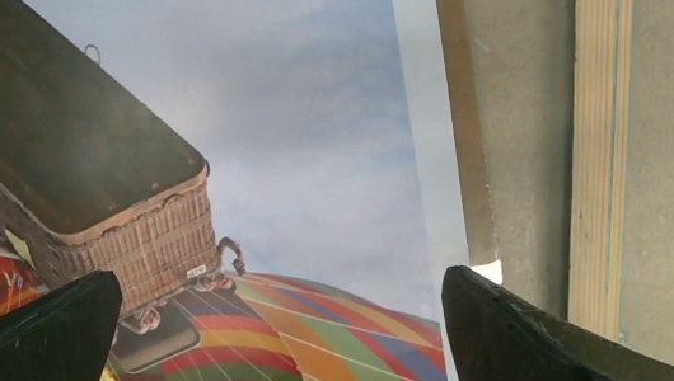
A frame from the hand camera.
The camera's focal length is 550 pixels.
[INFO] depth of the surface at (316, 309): 251 millimeters
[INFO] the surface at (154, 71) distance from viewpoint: 220 millimeters
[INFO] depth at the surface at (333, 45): 222 millimeters
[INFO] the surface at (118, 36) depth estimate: 215 millimeters
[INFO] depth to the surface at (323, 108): 228 millimeters
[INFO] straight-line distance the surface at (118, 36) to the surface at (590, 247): 225 millimeters
